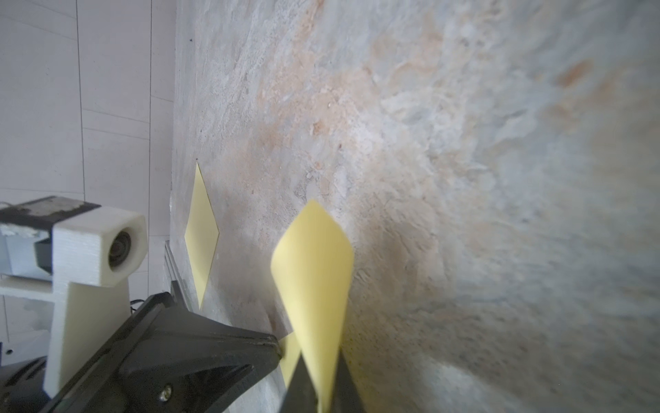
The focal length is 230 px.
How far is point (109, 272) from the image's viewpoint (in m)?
0.116

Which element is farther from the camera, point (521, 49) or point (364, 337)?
point (364, 337)

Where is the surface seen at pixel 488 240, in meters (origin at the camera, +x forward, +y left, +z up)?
(0.066, -0.048, -0.006)

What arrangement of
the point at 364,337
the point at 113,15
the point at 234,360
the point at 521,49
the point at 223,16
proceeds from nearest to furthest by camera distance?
the point at 521,49 < the point at 364,337 < the point at 234,360 < the point at 223,16 < the point at 113,15

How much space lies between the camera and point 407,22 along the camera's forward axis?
85 millimetres

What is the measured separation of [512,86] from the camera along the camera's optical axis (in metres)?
0.062

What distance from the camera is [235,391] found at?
150 mm

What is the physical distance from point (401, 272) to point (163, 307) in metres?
0.182

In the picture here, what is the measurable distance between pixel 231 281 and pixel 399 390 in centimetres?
18.8

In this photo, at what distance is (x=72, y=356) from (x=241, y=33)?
25.1 centimetres

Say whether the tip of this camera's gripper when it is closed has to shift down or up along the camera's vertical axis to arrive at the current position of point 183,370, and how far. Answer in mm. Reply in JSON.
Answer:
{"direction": "down", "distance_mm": 28}

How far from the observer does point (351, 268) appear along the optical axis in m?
0.103

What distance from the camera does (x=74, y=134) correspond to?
524mm

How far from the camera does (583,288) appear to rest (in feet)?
0.171

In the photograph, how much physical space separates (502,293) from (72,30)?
0.812 metres

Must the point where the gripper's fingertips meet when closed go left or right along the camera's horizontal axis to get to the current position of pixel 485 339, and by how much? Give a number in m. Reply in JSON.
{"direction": "right", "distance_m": 0.047}

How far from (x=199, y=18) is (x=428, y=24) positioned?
1.328ft

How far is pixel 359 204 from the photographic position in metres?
0.103

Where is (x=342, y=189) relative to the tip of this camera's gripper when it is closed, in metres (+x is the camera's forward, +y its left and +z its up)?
(0.016, -0.010, 0.064)

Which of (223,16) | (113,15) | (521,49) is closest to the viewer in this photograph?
(521,49)

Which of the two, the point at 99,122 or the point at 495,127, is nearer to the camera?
the point at 495,127

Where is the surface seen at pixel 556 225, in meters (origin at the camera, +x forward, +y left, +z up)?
(0.055, -0.057, -0.002)

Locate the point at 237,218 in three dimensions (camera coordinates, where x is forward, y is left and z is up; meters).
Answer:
(0.219, 0.077, 0.000)

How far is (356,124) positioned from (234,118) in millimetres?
165

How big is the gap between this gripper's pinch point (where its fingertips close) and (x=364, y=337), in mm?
20

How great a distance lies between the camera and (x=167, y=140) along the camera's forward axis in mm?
625

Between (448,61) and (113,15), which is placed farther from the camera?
(113,15)
